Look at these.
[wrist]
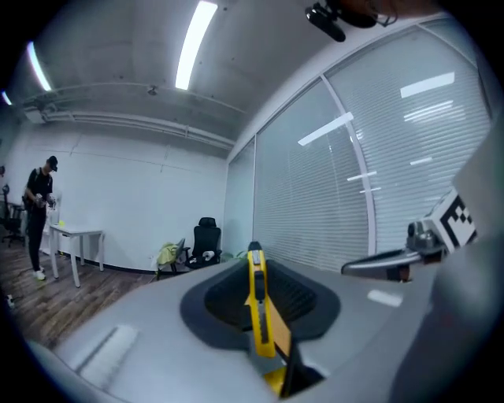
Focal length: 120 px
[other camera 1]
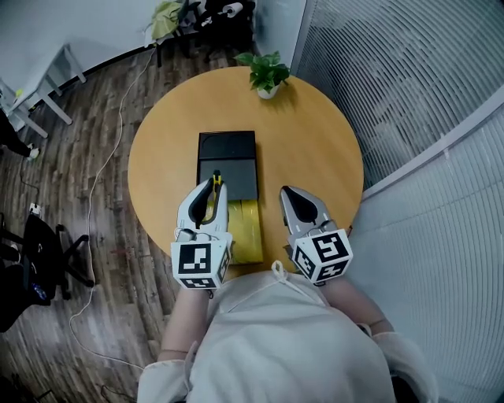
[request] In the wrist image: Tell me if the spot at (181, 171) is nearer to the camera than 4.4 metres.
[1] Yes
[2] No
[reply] 1
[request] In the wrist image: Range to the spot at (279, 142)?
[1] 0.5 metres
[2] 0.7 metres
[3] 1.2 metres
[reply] 3
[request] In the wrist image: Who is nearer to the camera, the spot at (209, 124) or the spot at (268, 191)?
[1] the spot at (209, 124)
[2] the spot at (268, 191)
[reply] 2
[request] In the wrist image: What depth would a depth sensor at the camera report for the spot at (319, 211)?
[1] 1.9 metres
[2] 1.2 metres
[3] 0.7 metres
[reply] 3
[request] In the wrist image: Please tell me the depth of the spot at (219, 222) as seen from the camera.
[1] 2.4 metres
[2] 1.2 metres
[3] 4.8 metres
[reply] 1
